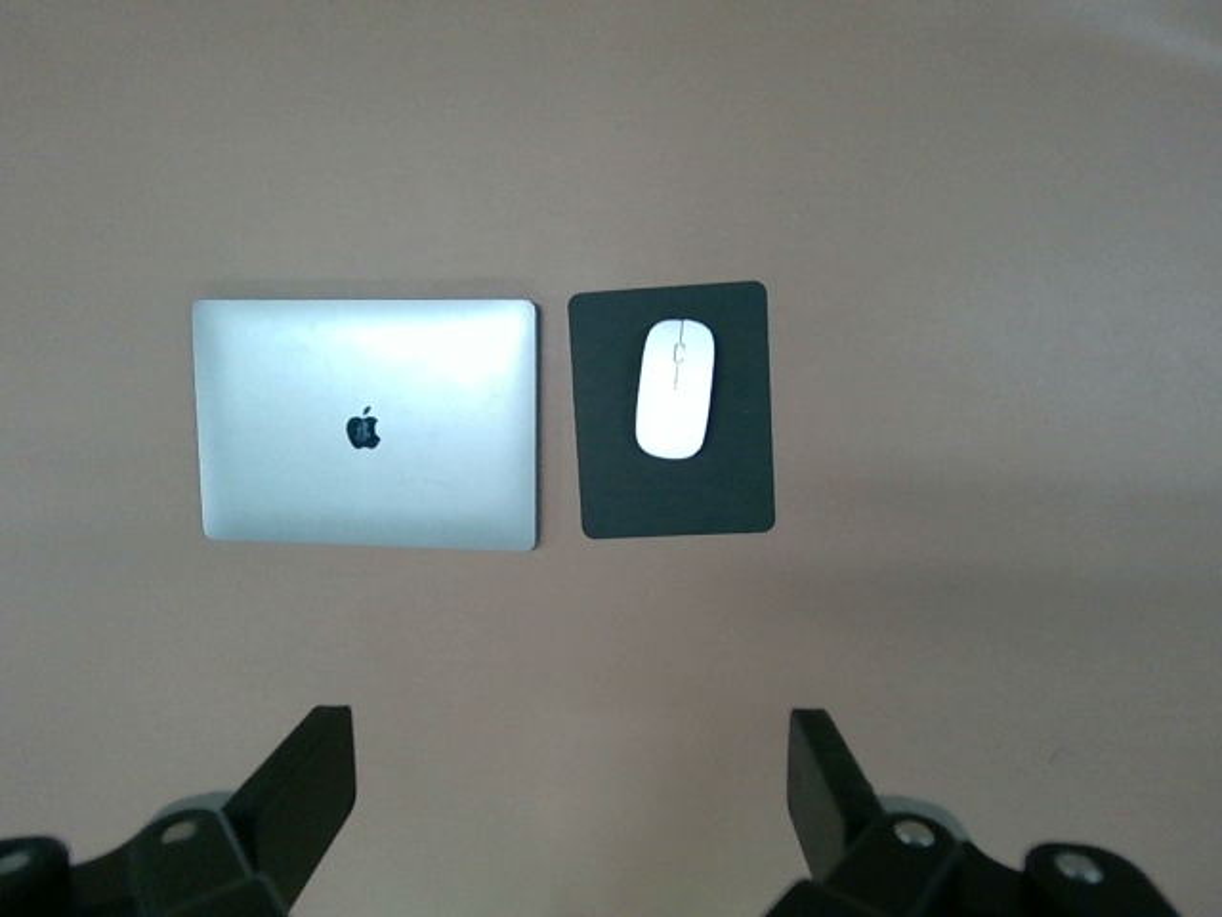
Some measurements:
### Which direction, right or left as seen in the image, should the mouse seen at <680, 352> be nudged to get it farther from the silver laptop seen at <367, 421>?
right

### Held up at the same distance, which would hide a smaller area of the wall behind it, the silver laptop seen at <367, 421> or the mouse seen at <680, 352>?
the mouse

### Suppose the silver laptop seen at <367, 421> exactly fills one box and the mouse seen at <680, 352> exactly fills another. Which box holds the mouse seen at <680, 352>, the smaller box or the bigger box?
the smaller box

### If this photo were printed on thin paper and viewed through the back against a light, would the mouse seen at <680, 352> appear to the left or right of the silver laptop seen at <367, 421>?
left

